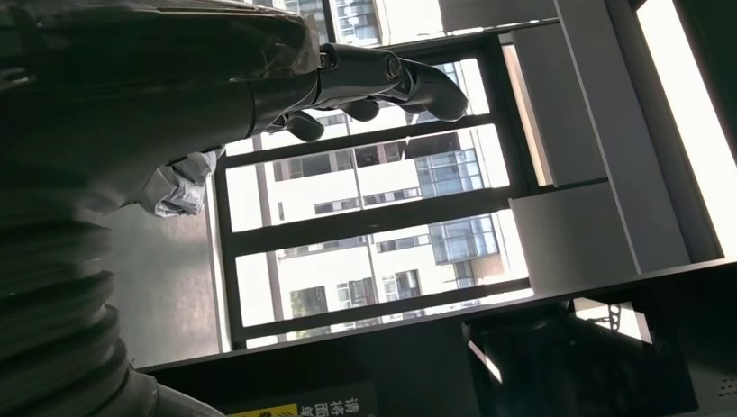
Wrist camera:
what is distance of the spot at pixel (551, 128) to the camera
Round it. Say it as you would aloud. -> two hundred one centimetres
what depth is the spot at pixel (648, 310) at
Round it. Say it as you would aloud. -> thirty-seven centimetres
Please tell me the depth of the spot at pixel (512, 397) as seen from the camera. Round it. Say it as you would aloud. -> thirty-six centimetres
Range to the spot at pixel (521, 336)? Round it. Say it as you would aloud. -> thirty-seven centimetres
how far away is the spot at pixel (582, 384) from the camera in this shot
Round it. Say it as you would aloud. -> thirty-six centimetres
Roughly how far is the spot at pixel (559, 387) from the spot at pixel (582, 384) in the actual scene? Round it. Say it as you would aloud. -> two centimetres
